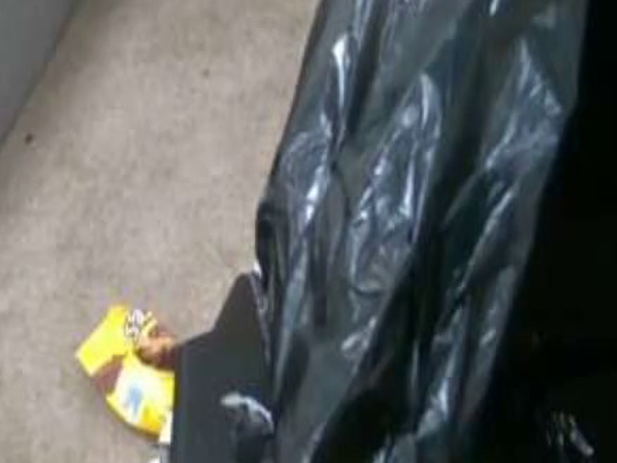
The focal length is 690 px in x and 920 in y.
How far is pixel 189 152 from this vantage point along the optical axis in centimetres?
79.6

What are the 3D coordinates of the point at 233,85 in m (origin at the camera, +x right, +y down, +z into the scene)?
(-0.096, -0.138, 0.878)

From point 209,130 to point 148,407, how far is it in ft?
1.129

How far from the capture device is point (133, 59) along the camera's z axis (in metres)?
0.923

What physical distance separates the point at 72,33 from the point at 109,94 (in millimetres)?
157

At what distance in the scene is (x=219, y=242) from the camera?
2.289 ft

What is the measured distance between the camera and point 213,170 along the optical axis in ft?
2.532

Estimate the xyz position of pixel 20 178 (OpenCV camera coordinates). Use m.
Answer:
(-0.336, -0.049, 0.769)

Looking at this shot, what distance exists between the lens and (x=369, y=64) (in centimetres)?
13.3

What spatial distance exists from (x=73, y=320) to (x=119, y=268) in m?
0.066

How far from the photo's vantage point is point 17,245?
69.6 cm

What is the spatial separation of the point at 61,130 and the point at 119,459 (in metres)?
0.407

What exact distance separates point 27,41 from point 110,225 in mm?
263

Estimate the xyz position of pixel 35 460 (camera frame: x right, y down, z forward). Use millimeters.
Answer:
(-223, 141, 530)

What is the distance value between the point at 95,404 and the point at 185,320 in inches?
4.18

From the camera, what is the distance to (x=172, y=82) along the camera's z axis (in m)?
0.886

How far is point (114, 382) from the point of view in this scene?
560 mm

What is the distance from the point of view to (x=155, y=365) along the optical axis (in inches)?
21.96
